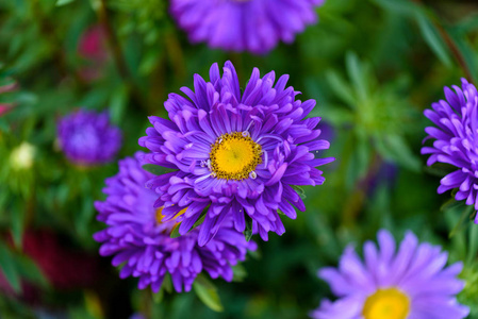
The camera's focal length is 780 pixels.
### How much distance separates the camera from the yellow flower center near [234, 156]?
29.6 cm

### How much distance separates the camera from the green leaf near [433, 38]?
40.0 cm

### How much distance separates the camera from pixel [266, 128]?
27.7 cm

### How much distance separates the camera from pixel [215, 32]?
43.9 cm

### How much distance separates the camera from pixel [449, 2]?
54.0 cm

